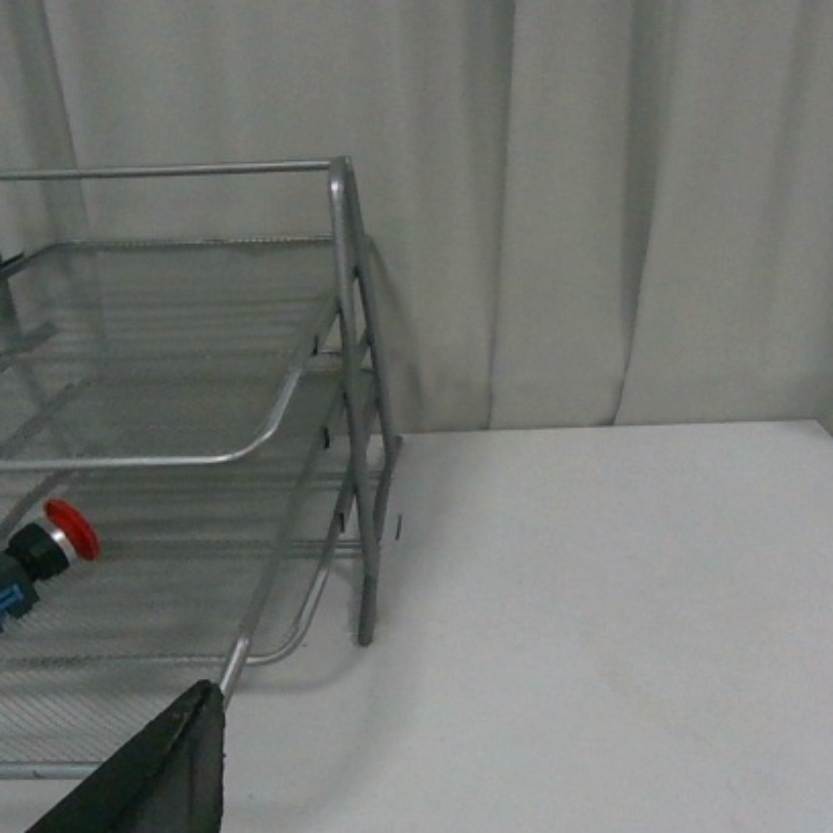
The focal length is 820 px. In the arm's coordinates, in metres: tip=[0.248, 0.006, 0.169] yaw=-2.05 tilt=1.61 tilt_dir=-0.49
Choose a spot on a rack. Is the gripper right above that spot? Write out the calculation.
Rack: pixel (357, 410)
Spot straight below the gripper: below the image
Offset right in the image ≈ -0.073 m
Offset up in the image ≈ 0.389 m
Image right, in the arm's axes = (cos(yaw), sin(yaw)) = (cos(-2.05), sin(-2.05)) = (-0.461, -0.887)
Image up, in the arm's axes = (-sin(yaw), cos(yaw)) = (0.887, -0.461)
Move = offset right × image right + offset up × image up = -0.073 × (-0.461, -0.887) + 0.389 × (0.887, -0.461) = (0.379, -0.115) m
Target = tip + move = (0.248, 0.006) + (0.379, -0.115) = (0.627, -0.109) m
Length of the move = √(0.379² + (-0.115)²) = 0.396 m
Lined up (within 0.02 m)? 0.396 ≥ 0.02, so no
